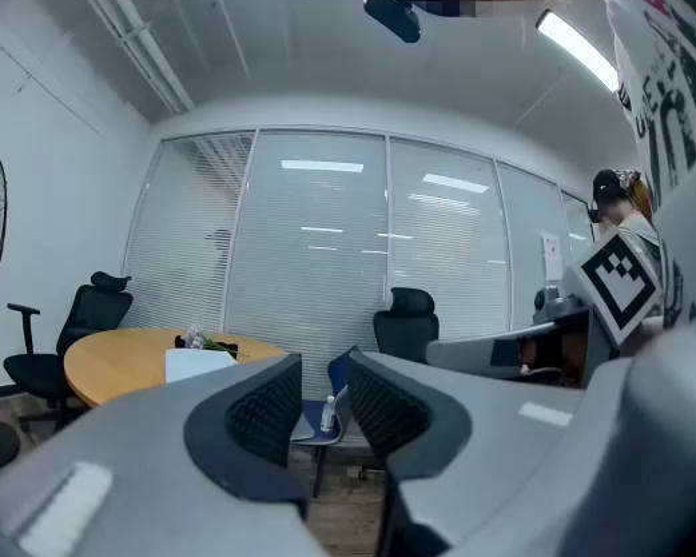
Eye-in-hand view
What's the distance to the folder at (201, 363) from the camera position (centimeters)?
54.8 centimeters
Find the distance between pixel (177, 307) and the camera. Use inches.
46.7 inches
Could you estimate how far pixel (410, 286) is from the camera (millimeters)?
1387 millimeters
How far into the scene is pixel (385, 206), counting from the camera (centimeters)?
141.0 centimeters
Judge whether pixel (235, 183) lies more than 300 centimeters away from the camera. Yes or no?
no
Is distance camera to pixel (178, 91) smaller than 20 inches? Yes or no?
no
